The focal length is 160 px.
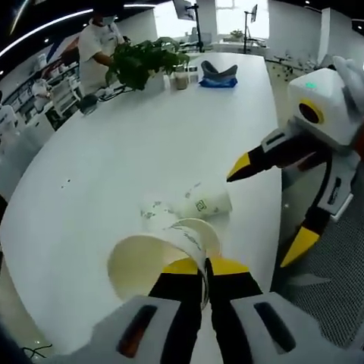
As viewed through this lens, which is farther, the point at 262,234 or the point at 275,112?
the point at 275,112

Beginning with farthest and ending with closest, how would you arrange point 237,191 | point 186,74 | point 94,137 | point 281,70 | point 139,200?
1. point 281,70
2. point 186,74
3. point 94,137
4. point 139,200
5. point 237,191

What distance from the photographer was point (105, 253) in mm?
287

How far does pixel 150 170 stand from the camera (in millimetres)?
395

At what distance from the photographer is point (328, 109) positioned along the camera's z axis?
2.84 inches

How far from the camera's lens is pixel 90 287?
0.801 ft

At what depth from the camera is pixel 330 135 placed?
0.09 meters

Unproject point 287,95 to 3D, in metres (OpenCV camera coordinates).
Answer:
(1.738, -1.508, 2.006)

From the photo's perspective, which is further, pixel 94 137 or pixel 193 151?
pixel 94 137

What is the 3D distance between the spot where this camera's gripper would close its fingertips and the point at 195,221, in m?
0.07

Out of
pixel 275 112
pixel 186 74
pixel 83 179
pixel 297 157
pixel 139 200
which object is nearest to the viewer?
pixel 297 157

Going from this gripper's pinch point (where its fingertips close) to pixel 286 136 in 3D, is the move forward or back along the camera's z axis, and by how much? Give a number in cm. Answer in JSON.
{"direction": "forward", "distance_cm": 3.3}

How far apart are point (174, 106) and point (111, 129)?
25.9cm

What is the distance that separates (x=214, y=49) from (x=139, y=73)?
9.658 ft

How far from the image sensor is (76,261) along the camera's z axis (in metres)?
0.28

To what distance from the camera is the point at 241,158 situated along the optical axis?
8.15 inches

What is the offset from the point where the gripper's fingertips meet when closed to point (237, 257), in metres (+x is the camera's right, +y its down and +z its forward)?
(0.079, 0.081, 0.119)

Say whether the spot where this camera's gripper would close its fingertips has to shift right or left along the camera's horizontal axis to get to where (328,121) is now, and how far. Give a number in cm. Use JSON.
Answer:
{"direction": "right", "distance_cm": 10.0}

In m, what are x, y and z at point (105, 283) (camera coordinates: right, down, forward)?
(-0.163, 0.202, 0.248)

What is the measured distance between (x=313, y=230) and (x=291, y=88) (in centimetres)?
12.9

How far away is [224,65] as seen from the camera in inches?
35.61

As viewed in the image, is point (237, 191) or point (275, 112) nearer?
point (237, 191)

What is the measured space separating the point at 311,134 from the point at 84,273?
0.46 metres

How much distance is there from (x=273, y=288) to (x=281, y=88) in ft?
10.67

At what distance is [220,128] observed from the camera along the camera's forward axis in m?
0.45

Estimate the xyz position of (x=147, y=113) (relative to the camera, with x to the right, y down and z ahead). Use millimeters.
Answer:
(-141, -266, 580)

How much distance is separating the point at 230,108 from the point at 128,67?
17.95 inches
